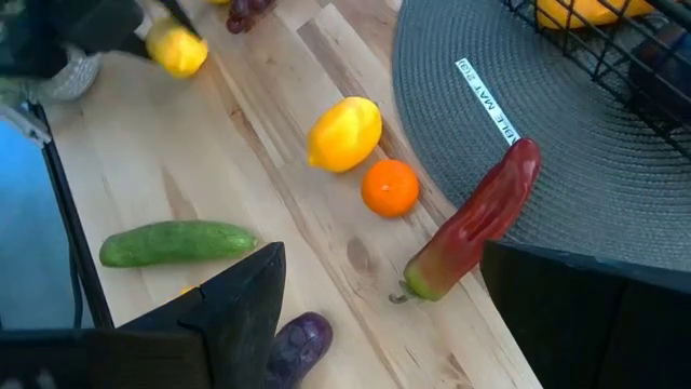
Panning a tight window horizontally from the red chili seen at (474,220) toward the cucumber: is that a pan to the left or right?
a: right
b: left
b
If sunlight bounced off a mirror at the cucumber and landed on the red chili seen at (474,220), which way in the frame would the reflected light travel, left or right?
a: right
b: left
a
